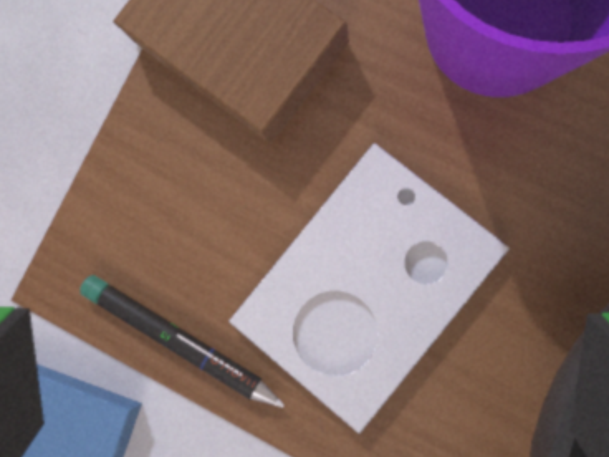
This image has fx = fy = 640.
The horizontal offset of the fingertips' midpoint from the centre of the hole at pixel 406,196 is 5 cm.
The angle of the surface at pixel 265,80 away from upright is 90 degrees.
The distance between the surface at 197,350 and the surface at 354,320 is 6 cm.
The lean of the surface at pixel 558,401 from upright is 3 degrees.
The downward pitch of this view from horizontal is 82 degrees.
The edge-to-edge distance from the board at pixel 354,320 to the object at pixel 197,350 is 1 cm.
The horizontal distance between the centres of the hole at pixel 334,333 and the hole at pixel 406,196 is 6 cm.
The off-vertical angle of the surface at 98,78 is 90 degrees.
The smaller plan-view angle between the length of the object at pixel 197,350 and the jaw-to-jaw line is 29 degrees.
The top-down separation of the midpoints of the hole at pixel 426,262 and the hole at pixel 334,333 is 4 cm.
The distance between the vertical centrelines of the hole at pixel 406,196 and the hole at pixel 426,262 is 3 cm.
